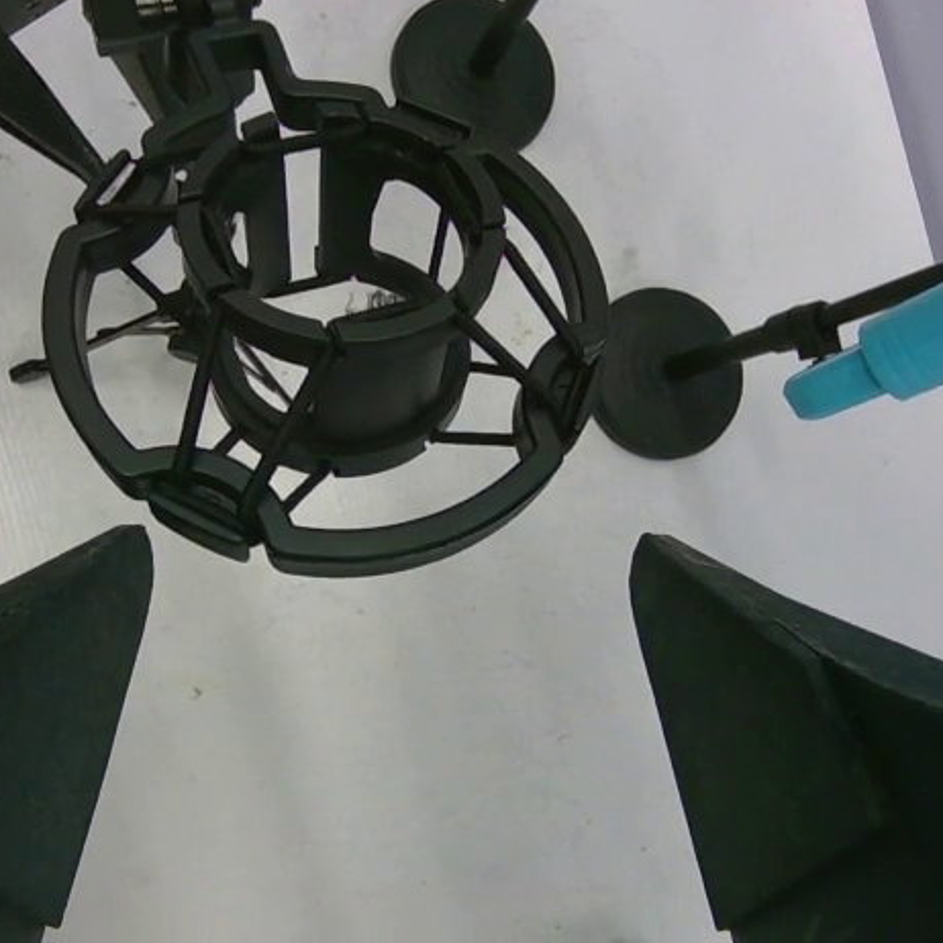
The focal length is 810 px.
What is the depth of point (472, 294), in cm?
12.2
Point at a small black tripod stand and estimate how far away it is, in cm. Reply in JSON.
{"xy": [472, 60], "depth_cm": 50.7}
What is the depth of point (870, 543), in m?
0.569
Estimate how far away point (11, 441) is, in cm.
43.8
